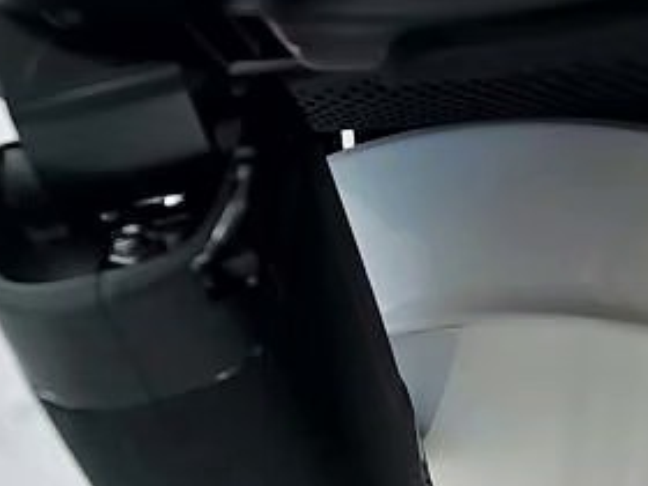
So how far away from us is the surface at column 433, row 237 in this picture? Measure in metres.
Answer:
It's roughly 0.092 m from the lens.
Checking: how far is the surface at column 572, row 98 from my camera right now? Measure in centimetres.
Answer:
Its depth is about 8.5 cm.
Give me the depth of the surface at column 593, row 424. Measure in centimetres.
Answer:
9.8 cm.
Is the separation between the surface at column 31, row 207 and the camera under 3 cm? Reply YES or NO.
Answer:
NO.
